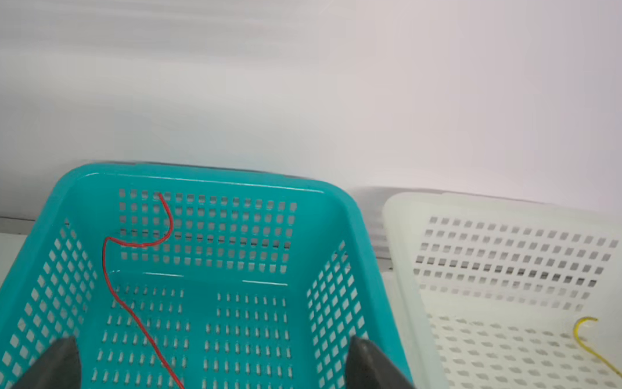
depth to pixel <598, 354> = 439 mm
pixel <118, 79>/pixel <154, 233> farther from lens = pixel <154, 233>
closest between pixel <326, 296> and pixel <563, 270> = pixel <326, 296>
pixel <578, 363>/pixel <193, 385> closer to camera = pixel <193, 385>
